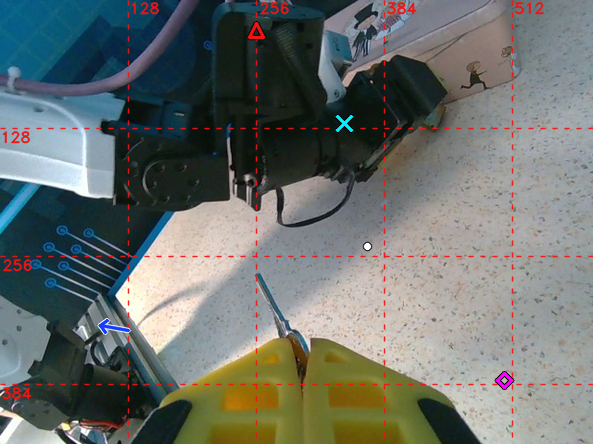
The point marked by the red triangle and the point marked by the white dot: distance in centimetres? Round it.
The estimated distance from the point marked by the white dot to the point marked by the red triangle is 22 cm.
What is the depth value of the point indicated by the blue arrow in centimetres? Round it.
Measured from the camera, the point indicated by the blue arrow is 63 cm away.
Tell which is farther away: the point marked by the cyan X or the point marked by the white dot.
Seen from the camera, of the point marked by the cyan X and the point marked by the white dot the further one is the point marked by the white dot.
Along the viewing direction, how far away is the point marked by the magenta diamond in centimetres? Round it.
The z-distance from the camera to the point marked by the magenta diamond is 23 cm.
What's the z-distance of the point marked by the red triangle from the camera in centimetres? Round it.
Seen from the camera, the point marked by the red triangle lies at a depth of 21 cm.
